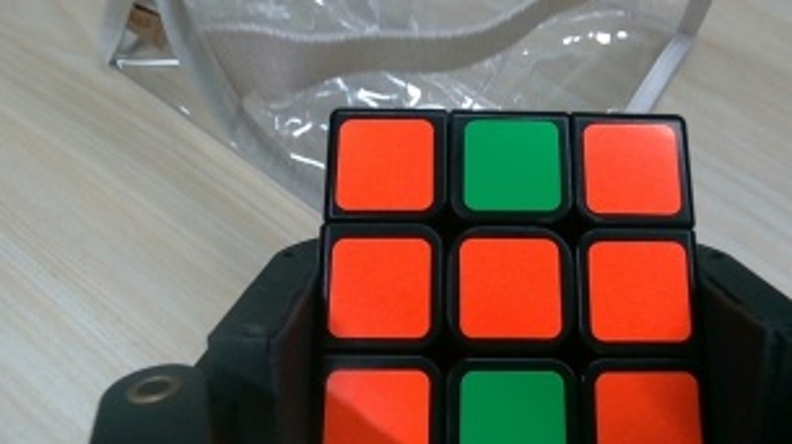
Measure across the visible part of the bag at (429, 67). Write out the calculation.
True span ≈ 28.8 cm
Edge pixels: (120, 67), (676, 67)
Span in the image = 676 − 120 = 556 px
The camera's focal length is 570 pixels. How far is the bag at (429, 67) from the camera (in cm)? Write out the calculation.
Distance from the camera = focal length × true span / span in the image = 570 × 28.8 / 556 = 29.5 cm
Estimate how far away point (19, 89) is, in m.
0.28
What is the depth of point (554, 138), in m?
0.09
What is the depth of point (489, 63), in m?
0.29
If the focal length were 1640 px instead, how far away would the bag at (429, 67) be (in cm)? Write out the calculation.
Distance from the camera = focal length × true span / span in the image = 1640 × 28.8 / 556 = 84.9 cm
